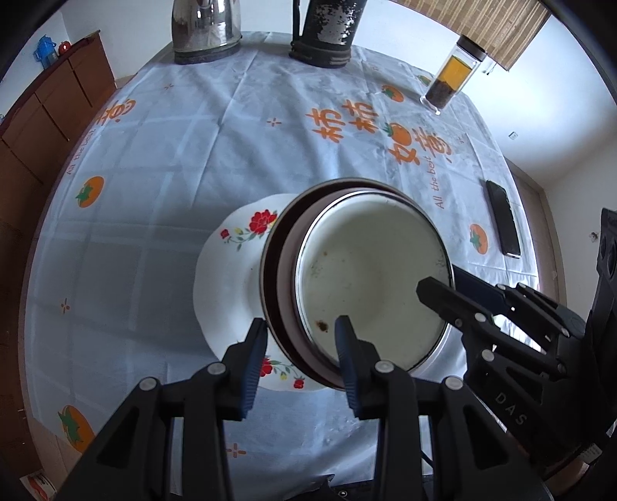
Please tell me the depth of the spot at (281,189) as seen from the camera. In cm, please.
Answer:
26.8 centimeters
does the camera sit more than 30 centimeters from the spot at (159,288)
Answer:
nope
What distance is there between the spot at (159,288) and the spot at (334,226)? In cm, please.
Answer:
19.1 centimeters
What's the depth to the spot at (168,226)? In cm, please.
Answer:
23.5 centimeters
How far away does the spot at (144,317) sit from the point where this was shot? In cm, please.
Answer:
20.5 centimeters
